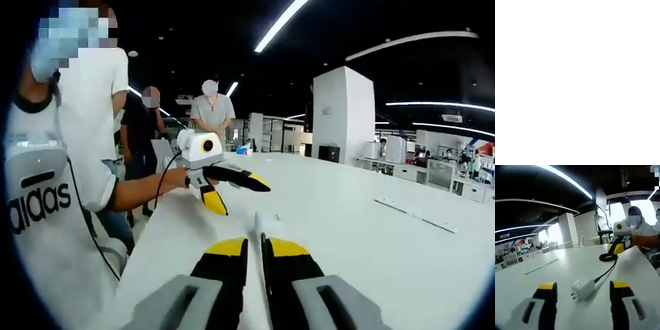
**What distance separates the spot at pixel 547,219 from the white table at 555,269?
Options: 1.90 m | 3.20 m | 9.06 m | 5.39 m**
5.39 m

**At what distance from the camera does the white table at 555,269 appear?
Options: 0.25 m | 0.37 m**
0.37 m

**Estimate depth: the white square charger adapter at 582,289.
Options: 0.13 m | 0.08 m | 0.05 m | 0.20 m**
0.13 m

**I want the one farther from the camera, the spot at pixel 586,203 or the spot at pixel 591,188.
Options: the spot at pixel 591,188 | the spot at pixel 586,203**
the spot at pixel 586,203

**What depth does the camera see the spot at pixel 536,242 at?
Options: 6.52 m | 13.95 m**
6.52 m

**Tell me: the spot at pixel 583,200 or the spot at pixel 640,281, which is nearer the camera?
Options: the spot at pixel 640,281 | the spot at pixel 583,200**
the spot at pixel 640,281

